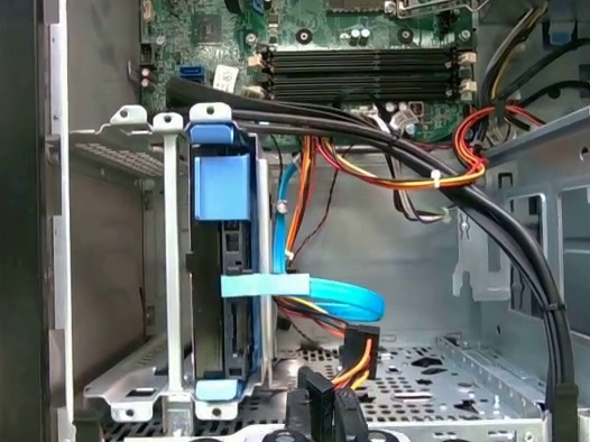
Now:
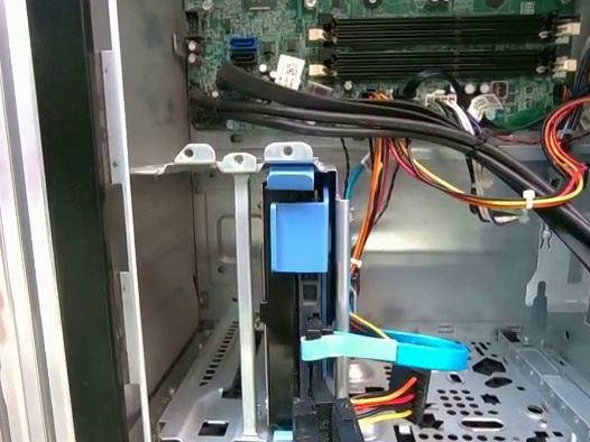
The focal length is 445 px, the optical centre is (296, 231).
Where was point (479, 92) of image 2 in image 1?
[398, 110]
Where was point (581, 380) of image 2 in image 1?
[512, 366]
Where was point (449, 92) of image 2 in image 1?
[371, 108]
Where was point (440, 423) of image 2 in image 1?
[372, 398]
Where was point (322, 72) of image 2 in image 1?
[260, 92]
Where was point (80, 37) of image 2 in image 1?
[31, 8]
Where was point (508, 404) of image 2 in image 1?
[440, 384]
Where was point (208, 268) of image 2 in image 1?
[155, 282]
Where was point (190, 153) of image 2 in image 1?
[124, 113]
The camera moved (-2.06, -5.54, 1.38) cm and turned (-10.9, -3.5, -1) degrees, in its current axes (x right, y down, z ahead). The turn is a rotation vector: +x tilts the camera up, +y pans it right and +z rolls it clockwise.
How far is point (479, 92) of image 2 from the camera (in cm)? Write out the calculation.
Match in image 1: (398, 110)
Lens distortion: small
Without the rotation = (398, 110) rotated by (10.9, 3.5, 1) degrees = (439, 12)
Parallax in y = 12 - 92 = -80 px
Pixels from centre = 12 - 231 = -219 px
Depth = (focal length * move down - pixels from centre * move ahead) / parallax = (445 * (-5.54) - (-219) * 1.38) / (-80) = (-2465.3 - (-302.22)) / (-80) = -2163.08 / (-80) = 27.0 cm
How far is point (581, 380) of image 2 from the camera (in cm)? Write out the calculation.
Match in image 1: (512, 366)
Lens distortion: small
Without the rotation = (512, 366) rotated by (10.9, 3.5, 1) degrees = (536, 284)
Parallax in y = 284 - 380 = -96 px
Pixels from centre = 284 - 231 = 53 px
Depth = (focal length * move down - pixels from centre * move ahead) / parallax = (445 * (-5.54) - 53 * 1.38) / (-96) = (-2465.3 - 73.14) / (-96) = -2538.44 / (-96) = 26.4 cm
